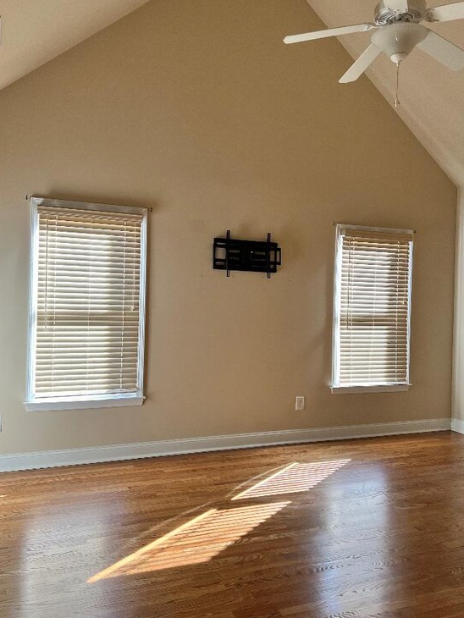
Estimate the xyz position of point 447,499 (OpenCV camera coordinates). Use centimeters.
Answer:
(153, 136, 371)

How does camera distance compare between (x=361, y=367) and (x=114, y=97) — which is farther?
(x=361, y=367)

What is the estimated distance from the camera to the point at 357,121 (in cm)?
526

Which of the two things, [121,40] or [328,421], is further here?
[328,421]

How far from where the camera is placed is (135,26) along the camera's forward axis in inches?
171

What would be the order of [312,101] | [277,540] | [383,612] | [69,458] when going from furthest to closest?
[312,101]
[69,458]
[277,540]
[383,612]

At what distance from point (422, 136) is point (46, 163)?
12.5ft

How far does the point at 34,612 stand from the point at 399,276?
176 inches

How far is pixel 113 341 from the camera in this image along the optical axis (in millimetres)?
4328

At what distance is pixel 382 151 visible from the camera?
538 centimetres

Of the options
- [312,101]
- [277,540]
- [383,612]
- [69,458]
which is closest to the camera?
[383,612]

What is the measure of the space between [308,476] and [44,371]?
2279 mm

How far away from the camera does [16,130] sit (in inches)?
157

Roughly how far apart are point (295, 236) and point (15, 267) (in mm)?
2556

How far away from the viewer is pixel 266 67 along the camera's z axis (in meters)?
4.84

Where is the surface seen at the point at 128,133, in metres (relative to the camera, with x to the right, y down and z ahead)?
(-0.89, -1.50, 4.36)

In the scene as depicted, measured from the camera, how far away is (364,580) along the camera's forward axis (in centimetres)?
261

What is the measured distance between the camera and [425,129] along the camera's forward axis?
17.6ft

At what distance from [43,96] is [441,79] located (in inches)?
137

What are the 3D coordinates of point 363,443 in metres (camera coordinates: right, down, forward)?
(1.31, 1.34, 5.17)

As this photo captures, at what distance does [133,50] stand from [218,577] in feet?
13.3

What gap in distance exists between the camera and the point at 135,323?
14.5 ft
